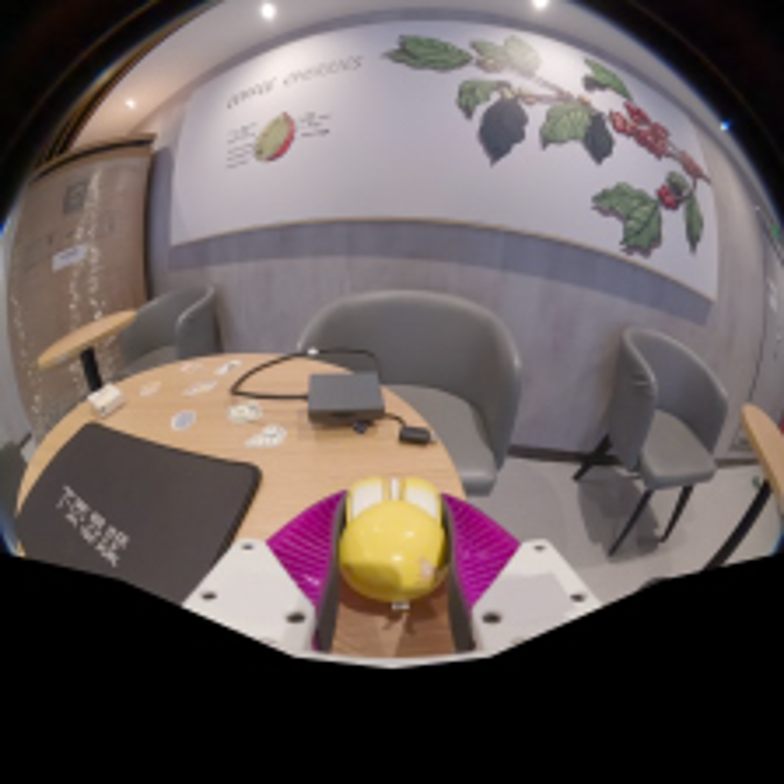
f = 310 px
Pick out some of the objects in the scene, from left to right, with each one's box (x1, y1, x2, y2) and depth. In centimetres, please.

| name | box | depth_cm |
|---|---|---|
| gray chair | [119, 287, 220, 378] | 107.0 |
| white sticker | [172, 410, 196, 430] | 28.2 |
| white sticker | [228, 402, 262, 424] | 31.1 |
| white sticker | [245, 424, 287, 448] | 27.6 |
| gray chair | [298, 290, 522, 497] | 101.2 |
| black rectangular box | [308, 371, 385, 424] | 28.9 |

